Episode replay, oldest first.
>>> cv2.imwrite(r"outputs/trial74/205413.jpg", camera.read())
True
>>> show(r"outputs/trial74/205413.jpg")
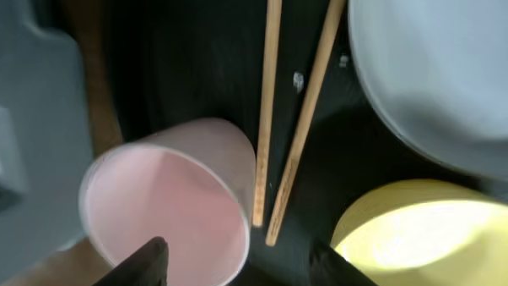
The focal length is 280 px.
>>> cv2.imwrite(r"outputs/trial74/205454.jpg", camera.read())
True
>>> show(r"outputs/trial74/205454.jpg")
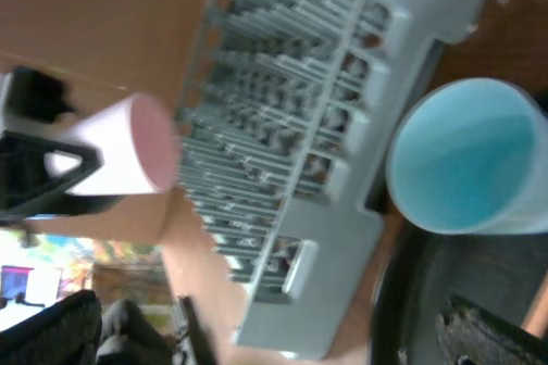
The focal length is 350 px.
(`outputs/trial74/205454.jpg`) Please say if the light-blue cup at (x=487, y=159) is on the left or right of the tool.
right
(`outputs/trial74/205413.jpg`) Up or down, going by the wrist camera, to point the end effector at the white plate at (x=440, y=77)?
up
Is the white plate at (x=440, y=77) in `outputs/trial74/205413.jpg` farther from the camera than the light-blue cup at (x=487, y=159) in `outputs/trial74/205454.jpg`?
nope
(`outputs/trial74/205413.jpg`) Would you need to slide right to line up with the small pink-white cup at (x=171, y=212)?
nope
